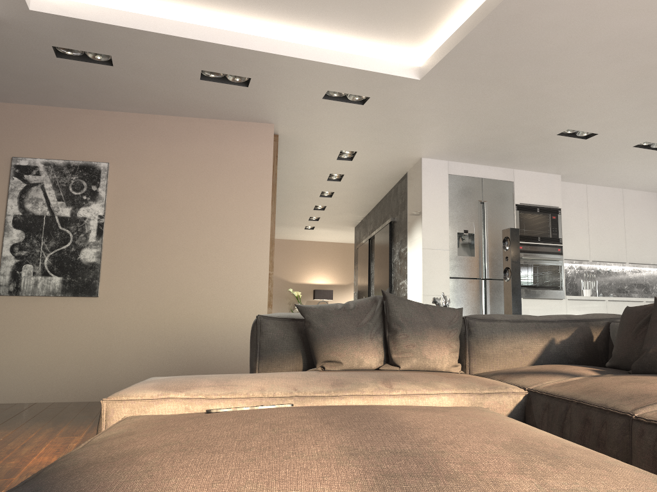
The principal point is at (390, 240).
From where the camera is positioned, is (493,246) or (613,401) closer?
(613,401)

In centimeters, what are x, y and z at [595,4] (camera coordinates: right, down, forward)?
(120, -138, 331)

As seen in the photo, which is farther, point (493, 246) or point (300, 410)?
point (493, 246)

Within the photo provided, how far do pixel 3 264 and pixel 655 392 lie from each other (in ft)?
16.1

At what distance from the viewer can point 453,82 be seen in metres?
4.38

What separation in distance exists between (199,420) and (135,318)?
4.02m

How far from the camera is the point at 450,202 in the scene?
6406 millimetres

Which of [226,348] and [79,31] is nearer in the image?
[79,31]

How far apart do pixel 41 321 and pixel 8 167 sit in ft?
4.38

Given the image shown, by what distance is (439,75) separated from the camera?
168 inches

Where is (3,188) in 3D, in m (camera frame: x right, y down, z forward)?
(-3.24, -0.43, 4.73)

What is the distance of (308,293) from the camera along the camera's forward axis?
12416mm

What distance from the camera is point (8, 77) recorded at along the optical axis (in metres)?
4.32

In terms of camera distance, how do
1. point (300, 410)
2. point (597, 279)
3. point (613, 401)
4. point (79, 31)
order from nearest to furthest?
point (300, 410), point (613, 401), point (79, 31), point (597, 279)

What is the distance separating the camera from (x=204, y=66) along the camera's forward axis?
4134mm

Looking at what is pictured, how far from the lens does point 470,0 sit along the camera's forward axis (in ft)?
11.8

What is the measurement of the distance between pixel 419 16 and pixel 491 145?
2.33 metres

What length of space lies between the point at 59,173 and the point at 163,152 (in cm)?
85

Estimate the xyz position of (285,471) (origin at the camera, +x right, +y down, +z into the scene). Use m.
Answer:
(-0.15, 0.33, 0.81)

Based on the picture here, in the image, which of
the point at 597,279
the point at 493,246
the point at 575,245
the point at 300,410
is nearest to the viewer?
the point at 300,410

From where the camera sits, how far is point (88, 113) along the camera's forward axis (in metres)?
4.96

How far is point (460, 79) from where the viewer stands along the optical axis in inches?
170

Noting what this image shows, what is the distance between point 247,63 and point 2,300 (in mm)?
2819
